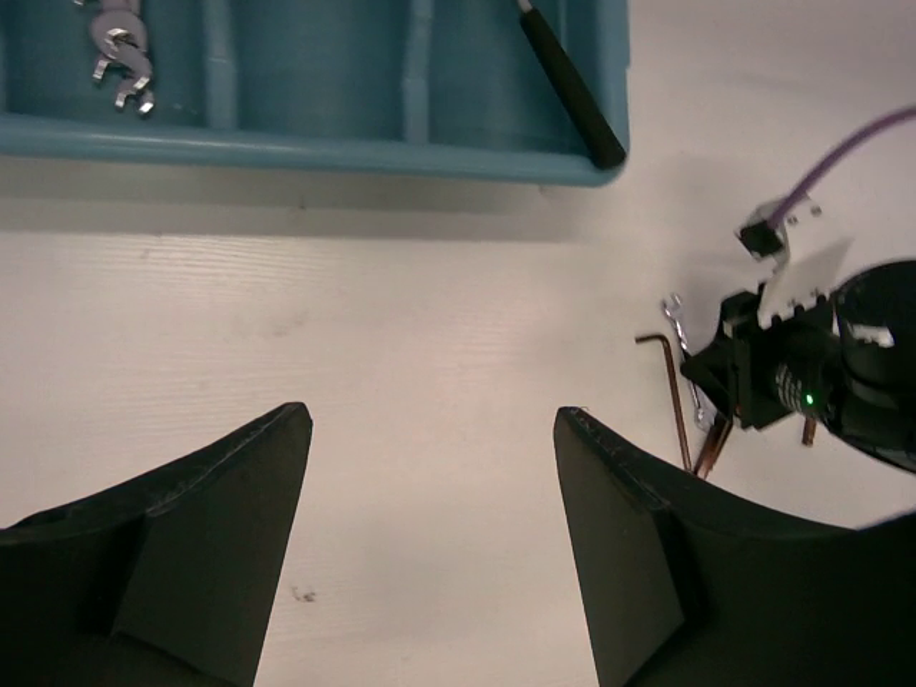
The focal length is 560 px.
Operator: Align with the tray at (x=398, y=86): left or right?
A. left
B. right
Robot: A
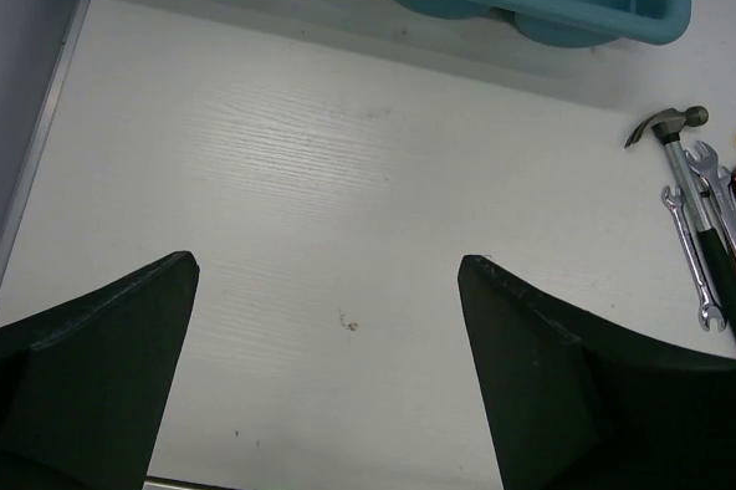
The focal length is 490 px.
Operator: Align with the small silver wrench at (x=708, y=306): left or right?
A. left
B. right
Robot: B
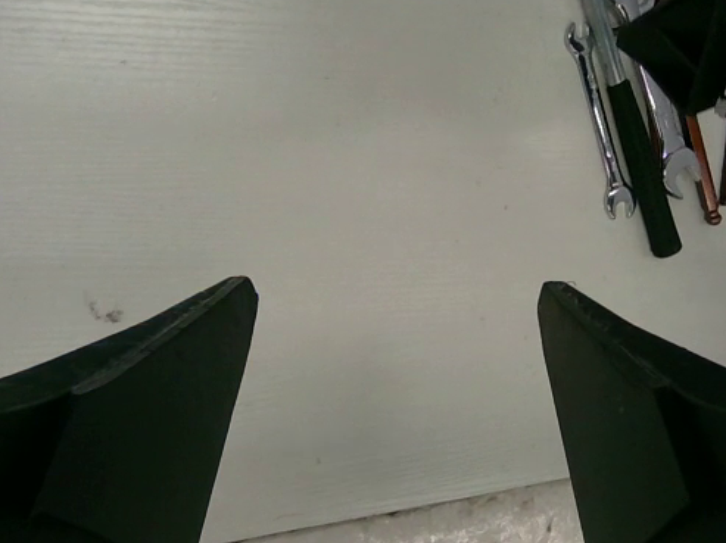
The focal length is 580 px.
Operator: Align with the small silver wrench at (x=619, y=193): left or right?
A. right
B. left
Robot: A
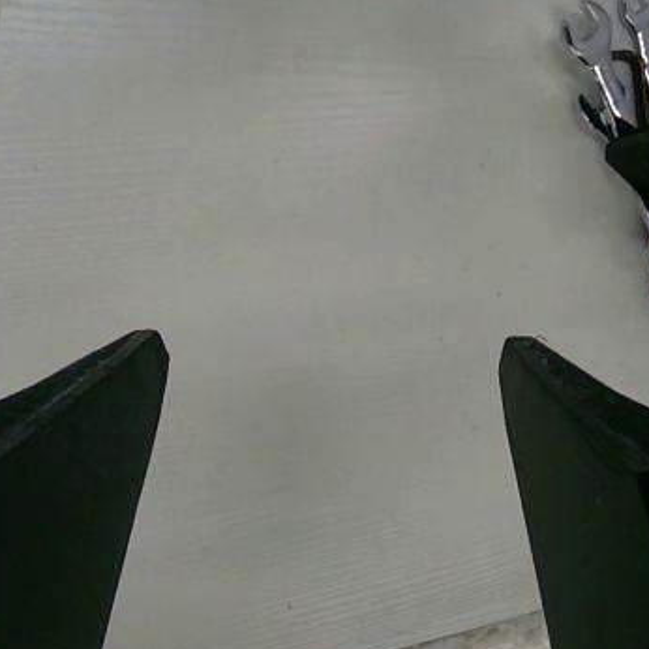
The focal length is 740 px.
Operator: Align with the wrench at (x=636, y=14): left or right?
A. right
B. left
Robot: A
